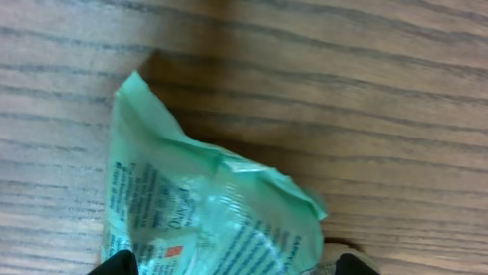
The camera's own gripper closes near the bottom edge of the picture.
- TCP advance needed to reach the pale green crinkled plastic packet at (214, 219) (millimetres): 12
